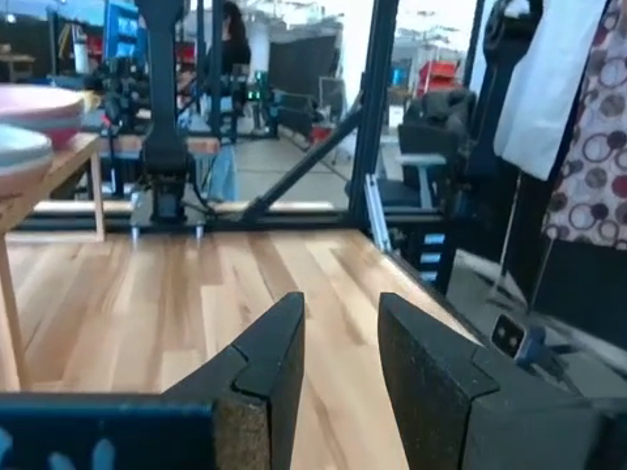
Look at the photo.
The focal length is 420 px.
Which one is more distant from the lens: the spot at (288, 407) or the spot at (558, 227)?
The spot at (558, 227)
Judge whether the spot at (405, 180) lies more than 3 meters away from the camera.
No
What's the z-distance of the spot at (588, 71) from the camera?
~1.86 meters
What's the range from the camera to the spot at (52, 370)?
~0.40 meters
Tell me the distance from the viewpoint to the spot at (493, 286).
~2.68 meters
